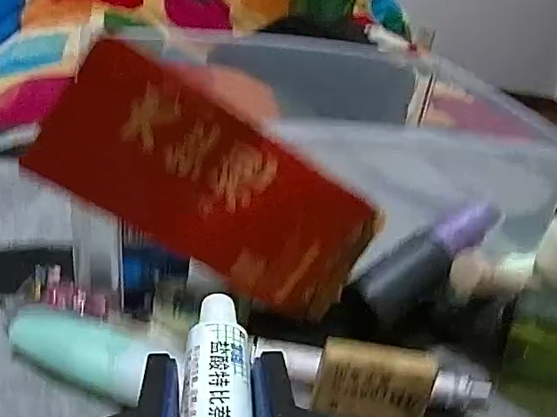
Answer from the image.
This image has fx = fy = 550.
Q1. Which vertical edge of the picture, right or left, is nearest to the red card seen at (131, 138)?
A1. Left

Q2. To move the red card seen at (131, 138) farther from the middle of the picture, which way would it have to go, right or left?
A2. Left

